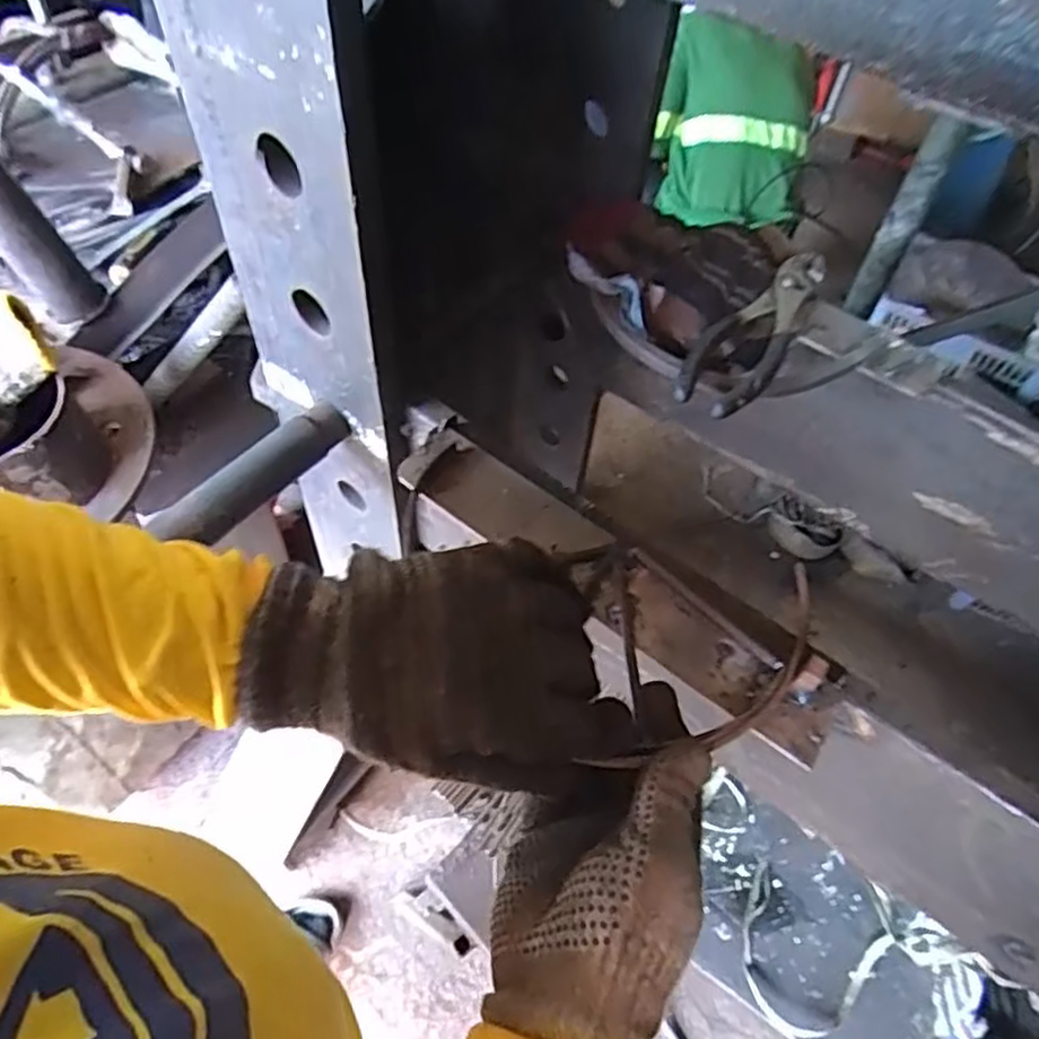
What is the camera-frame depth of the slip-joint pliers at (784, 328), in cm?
53.9
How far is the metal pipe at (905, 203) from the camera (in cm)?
109.3
